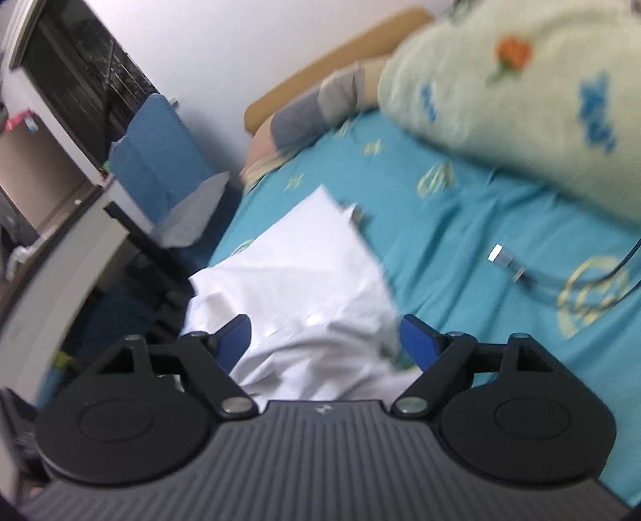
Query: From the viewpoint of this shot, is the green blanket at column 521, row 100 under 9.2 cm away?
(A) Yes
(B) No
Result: (B) No
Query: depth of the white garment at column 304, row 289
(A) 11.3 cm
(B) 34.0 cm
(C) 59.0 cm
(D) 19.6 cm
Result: (B) 34.0 cm
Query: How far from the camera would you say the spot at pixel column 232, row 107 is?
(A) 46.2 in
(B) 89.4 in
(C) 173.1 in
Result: (A) 46.2 in
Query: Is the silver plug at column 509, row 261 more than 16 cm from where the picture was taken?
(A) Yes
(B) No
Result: (A) Yes
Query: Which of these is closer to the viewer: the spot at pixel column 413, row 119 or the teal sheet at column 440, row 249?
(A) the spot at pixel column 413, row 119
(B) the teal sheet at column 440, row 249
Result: (B) the teal sheet at column 440, row 249
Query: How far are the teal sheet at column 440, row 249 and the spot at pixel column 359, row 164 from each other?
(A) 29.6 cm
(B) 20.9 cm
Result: (A) 29.6 cm
